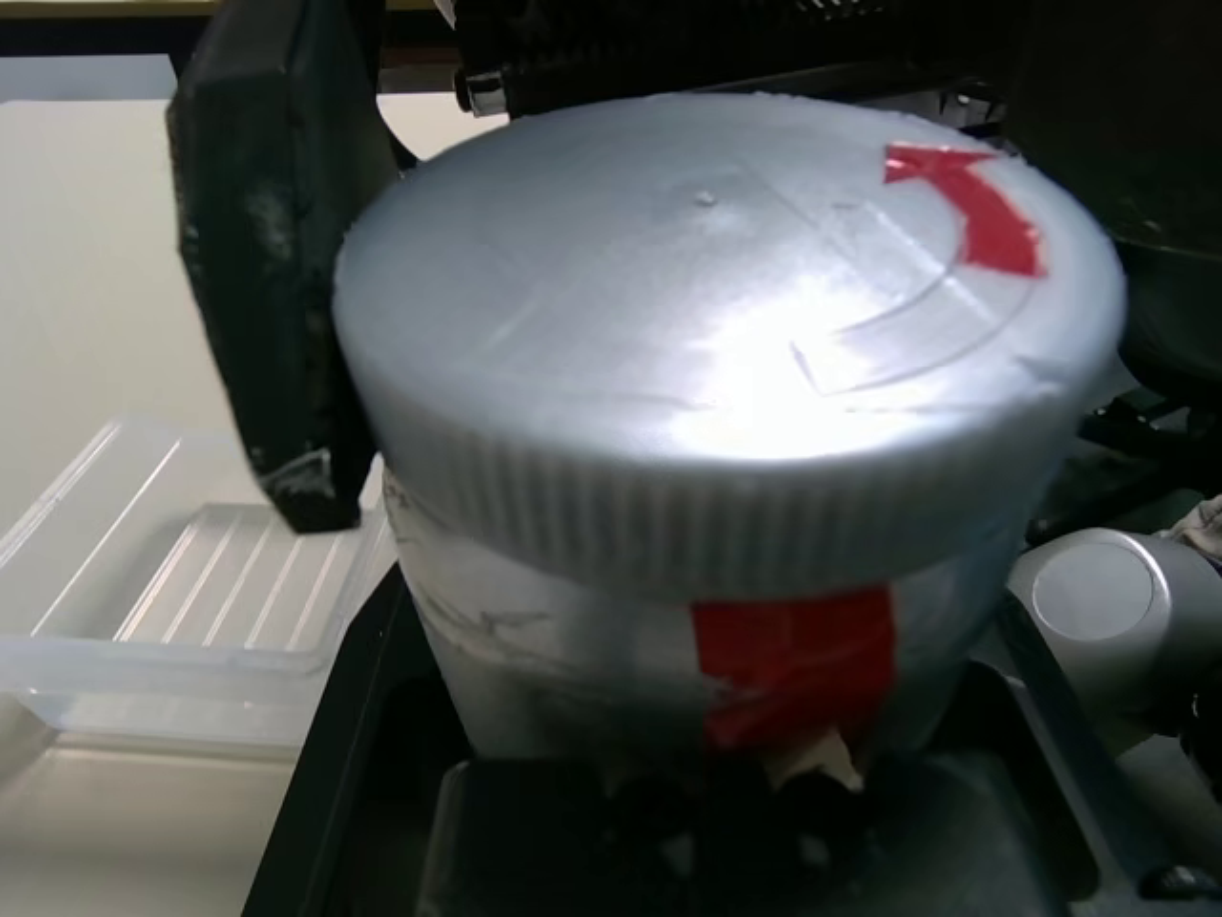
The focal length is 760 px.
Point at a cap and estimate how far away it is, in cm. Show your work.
Position in the image: (680, 344)
Edge pixels: (342, 346), (1114, 346)
Size in the image = 1114 - 342 = 772 px
Physical size: about 5.5 cm
Depth = focal length * physical size / size in the image = 760 * 5.5 / 772 = 5.4 cm
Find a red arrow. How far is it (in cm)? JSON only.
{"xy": [1003, 239], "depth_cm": 5.9}
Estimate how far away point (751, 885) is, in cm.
5.5
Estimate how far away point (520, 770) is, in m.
0.06
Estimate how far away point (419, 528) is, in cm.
6.1
